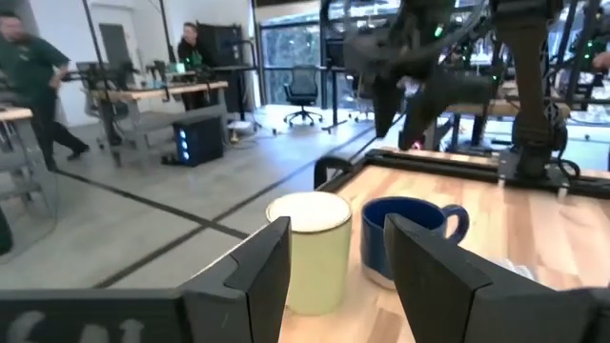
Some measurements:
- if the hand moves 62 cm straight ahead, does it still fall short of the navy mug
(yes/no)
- No.
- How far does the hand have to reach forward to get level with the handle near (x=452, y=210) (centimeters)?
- 27.6 cm.
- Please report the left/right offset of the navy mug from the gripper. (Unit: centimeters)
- Right: 13.9 cm.
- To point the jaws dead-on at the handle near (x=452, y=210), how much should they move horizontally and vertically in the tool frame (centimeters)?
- Right: 18.2 cm and down: 13.1 cm.
